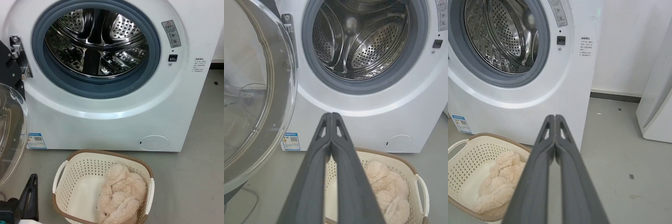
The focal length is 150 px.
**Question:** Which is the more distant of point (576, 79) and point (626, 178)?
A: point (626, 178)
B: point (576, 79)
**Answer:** A

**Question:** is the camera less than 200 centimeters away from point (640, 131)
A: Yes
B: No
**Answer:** A

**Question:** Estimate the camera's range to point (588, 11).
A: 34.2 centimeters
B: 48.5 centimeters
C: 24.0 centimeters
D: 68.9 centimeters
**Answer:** A

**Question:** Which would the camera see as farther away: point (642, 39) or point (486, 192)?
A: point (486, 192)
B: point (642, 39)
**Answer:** B

